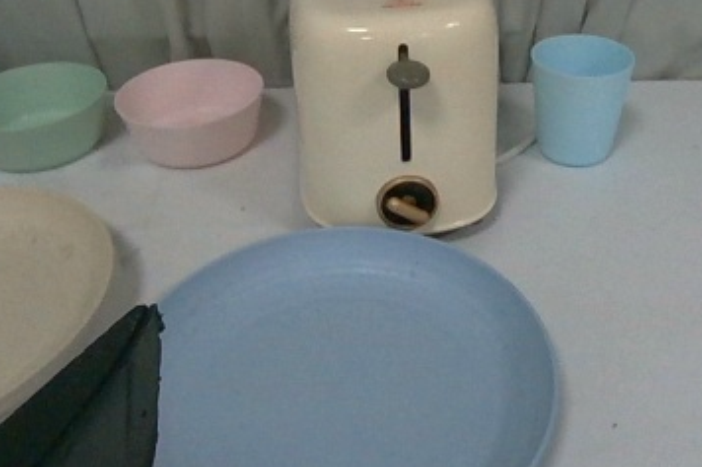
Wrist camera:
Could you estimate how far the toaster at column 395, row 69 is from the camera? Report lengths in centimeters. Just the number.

44.7

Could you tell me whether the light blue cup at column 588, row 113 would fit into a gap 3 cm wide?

no

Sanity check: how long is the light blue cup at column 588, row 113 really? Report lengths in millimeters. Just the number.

106

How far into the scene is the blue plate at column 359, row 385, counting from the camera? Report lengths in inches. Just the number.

16.4

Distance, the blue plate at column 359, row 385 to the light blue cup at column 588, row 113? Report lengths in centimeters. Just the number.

27.7

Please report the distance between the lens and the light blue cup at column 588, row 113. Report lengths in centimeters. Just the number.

58.3

